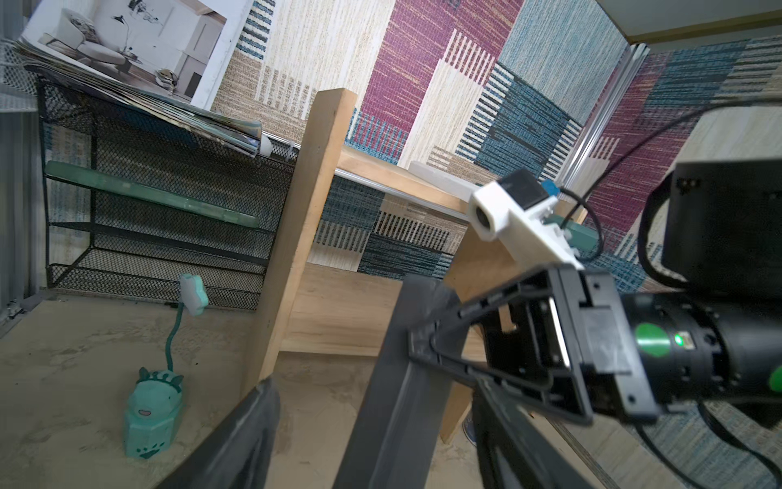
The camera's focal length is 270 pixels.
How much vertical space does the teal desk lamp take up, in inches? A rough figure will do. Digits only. 10
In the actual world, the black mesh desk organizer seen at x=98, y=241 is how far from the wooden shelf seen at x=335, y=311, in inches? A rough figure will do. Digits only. 19
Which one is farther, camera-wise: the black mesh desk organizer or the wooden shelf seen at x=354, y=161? black mesh desk organizer
